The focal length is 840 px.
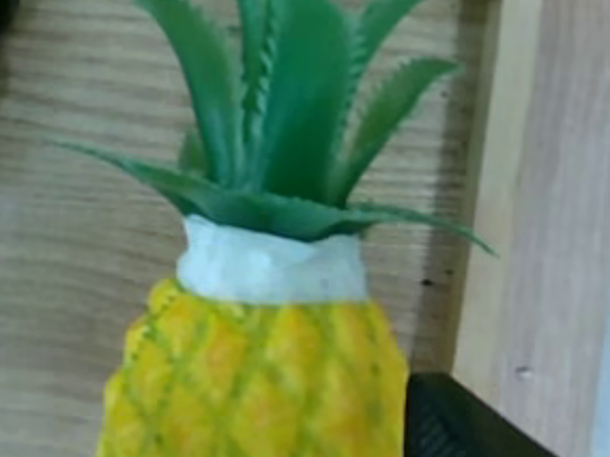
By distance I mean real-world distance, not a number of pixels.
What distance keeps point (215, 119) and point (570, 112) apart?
9.4cm

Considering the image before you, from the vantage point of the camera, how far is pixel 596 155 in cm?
19.0

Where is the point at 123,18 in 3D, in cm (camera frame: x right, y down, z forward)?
(-4.0, -4.7, 18.0)

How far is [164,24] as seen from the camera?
0.130 m

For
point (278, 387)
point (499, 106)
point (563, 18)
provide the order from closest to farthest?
point (278, 387)
point (499, 106)
point (563, 18)

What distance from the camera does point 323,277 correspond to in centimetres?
13.8

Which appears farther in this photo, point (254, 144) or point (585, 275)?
point (585, 275)

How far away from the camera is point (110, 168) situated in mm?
182

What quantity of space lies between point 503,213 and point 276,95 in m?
0.062

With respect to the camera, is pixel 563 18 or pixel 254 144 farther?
pixel 563 18

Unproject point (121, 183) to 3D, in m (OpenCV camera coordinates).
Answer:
(-0.041, -0.010, 0.182)

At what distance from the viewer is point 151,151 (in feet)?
0.598

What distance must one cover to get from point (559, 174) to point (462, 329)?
0.046 metres

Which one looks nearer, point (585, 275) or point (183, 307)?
point (183, 307)

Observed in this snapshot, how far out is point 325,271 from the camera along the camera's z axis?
0.139 metres

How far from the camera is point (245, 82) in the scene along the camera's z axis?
131mm

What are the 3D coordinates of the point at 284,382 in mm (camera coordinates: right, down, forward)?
(-3, 24, 130)

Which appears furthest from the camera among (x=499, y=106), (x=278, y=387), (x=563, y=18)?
(x=563, y=18)

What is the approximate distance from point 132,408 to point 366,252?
0.220 feet

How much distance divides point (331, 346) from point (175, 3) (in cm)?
5.9

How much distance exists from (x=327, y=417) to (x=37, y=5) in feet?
0.368

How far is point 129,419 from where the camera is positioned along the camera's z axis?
0.137 m

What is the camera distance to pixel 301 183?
0.438ft
